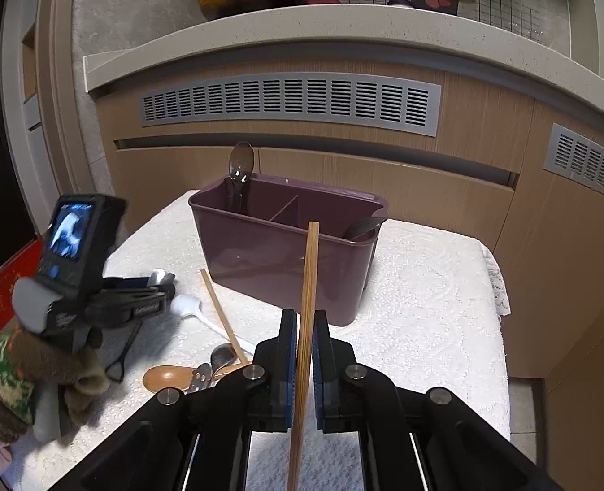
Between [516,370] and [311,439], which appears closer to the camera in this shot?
[311,439]

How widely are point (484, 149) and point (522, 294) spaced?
0.314m

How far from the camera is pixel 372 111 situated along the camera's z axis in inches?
14.29

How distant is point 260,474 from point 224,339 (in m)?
0.138

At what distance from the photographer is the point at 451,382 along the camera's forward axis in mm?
205

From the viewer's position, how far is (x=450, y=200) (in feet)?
1.286

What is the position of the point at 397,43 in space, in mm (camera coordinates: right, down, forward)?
(129, -273, 282)

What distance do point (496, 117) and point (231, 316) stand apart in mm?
442

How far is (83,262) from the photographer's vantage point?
0.476 ft

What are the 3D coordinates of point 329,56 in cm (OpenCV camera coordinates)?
(4.1, -27.8, 33.5)

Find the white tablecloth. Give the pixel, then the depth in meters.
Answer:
(430, 300), 0.291 meters

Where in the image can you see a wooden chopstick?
(310, 263)

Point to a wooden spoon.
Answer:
(166, 379)

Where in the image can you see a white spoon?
(188, 305)

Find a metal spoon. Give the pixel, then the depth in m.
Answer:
(222, 354), 0.235 m

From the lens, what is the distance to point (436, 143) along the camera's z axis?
1.162 feet

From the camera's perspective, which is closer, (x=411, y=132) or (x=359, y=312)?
(x=359, y=312)

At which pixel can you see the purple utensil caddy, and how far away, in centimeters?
(282, 254), 24.4 centimeters

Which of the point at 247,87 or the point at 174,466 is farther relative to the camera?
the point at 247,87

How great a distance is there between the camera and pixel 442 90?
0.308 m

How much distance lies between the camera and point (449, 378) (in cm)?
20.8

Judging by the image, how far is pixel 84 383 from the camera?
0.487ft

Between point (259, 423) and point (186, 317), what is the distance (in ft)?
0.794
